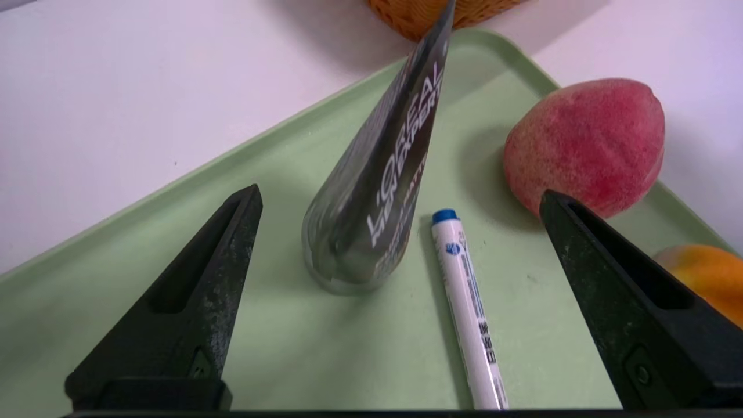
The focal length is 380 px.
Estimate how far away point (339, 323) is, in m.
0.184
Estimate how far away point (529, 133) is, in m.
0.188
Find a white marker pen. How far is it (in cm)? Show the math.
Position in the image: (453, 250)
Endpoints: (452, 314), (482, 307)
Apparent size = √((482 − 452)² + (314 − 307)²) = 31 px
Real size ≈ 1.5 cm
Depth = focal length × real size / apparent size = 380 × 1.5 / 31 = 18.4 cm
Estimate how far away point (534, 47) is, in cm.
28.0
